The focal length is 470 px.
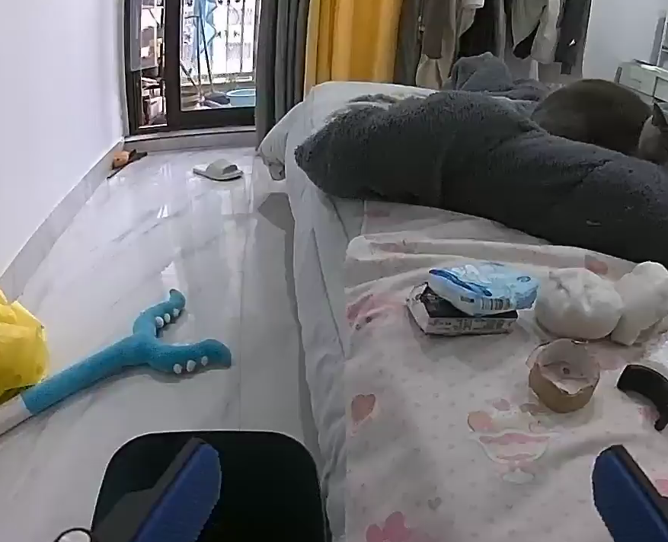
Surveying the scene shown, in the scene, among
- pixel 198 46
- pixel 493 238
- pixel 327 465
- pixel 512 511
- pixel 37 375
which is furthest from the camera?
pixel 198 46

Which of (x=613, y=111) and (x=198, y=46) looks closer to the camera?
(x=613, y=111)

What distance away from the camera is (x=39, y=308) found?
1.090 m

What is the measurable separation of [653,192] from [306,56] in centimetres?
173.5

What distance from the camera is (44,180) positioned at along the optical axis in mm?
1336

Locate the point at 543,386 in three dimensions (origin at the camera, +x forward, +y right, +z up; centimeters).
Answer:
(26.4, 12.9, -7.1)

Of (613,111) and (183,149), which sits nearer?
(613,111)

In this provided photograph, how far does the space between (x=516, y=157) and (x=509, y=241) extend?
0.325 feet

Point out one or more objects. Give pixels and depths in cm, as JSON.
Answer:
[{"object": "black bin", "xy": [212, 541], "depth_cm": 53.2}]

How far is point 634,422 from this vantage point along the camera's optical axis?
24.4 centimetres

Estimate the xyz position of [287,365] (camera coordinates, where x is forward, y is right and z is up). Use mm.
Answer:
(938, -97, -189)

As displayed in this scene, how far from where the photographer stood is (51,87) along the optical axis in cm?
132.1

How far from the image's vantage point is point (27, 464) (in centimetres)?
68.0

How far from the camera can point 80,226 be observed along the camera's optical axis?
1.499 metres

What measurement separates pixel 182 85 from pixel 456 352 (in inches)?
92.89

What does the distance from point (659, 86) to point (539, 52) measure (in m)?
0.697

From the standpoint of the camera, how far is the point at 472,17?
1.689 metres

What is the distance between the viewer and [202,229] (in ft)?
4.786
